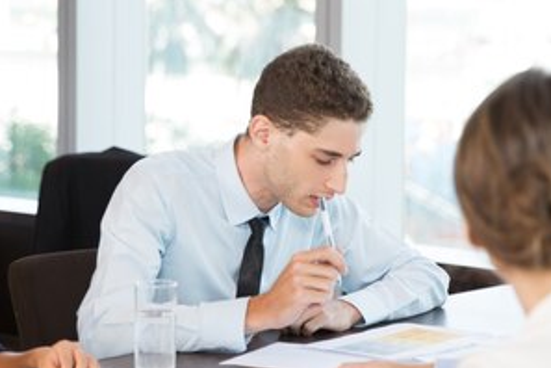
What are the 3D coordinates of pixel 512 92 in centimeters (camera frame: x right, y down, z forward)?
(24, -9, 155)

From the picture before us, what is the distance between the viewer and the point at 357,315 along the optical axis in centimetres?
291

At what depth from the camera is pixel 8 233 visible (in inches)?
221

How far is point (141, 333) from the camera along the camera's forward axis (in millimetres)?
2412

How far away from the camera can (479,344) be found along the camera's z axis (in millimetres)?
2742

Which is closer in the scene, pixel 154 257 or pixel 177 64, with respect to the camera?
pixel 154 257

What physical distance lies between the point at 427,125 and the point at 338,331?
6.07 ft

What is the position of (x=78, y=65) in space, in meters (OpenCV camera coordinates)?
(-0.67, -0.40, 5.28)

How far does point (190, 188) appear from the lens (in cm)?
300

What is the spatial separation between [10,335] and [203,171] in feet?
9.19

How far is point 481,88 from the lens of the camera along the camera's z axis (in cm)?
446

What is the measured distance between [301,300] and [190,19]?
2.68 metres

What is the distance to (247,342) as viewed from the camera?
2.72 m

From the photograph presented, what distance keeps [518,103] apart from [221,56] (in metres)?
3.63

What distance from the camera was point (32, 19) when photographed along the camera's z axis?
18.4ft

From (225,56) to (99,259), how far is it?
229 cm

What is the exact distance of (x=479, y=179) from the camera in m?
1.53

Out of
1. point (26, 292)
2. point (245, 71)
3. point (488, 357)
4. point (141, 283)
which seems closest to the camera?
point (488, 357)

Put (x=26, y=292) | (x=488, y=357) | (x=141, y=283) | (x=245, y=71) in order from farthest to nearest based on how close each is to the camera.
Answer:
(x=245, y=71), (x=26, y=292), (x=141, y=283), (x=488, y=357)

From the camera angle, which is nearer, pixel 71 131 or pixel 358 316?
pixel 358 316

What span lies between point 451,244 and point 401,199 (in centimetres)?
21

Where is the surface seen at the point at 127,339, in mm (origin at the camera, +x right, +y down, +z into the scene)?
(-260, 271, 2706)
